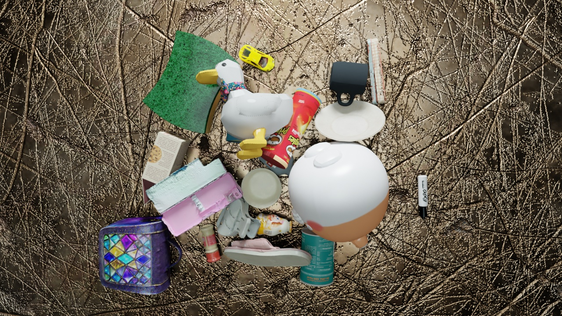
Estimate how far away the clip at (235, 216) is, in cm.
115.4
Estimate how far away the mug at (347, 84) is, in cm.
111.8
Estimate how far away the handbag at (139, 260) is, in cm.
117.0
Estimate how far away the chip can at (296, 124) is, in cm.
110.9
